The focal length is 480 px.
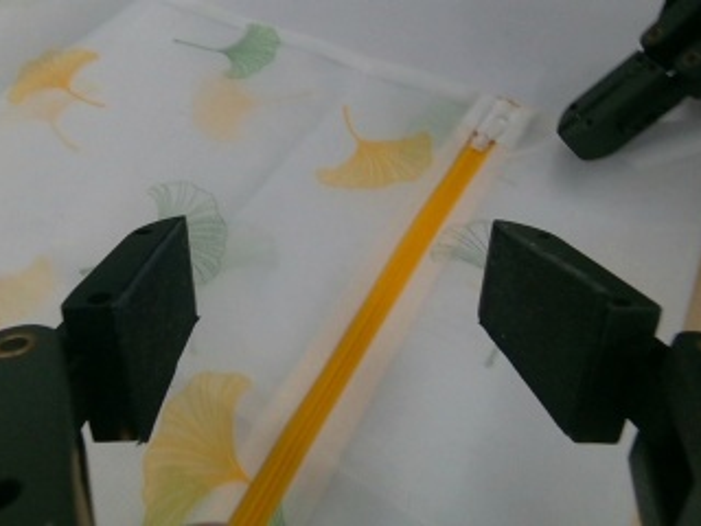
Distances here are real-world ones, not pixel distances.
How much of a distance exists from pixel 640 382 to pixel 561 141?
18.2 centimetres

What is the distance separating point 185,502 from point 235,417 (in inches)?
1.15

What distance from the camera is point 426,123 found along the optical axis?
0.239 meters

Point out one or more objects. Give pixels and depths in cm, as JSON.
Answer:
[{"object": "orange zipper", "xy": [369, 329], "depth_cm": 17.7}]

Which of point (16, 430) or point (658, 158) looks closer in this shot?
point (16, 430)

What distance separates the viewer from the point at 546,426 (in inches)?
6.37

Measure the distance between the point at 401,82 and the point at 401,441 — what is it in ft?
0.609

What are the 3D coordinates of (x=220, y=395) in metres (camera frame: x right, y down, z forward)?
(-0.045, 0.046, 0.160)

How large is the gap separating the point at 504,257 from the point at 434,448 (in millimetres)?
80

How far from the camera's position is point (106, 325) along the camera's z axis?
0.068 meters

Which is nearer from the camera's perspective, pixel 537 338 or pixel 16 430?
pixel 16 430

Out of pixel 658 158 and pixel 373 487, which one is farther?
pixel 658 158

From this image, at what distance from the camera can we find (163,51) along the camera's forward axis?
268 millimetres

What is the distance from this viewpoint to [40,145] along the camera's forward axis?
22.5 centimetres

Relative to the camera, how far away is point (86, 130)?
0.232 meters

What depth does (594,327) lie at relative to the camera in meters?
0.081

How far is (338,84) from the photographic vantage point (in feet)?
0.835

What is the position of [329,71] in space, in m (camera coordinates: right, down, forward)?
(-0.012, -0.105, 0.260)
